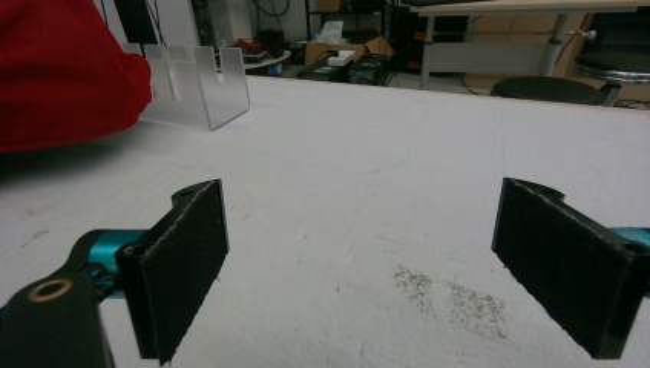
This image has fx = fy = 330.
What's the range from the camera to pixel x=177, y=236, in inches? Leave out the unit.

3

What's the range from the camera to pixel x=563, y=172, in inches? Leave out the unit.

9

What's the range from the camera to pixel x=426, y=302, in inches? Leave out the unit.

6

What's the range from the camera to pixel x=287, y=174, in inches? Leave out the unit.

10

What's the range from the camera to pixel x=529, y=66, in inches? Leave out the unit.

65

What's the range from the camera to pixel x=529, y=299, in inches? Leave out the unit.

6

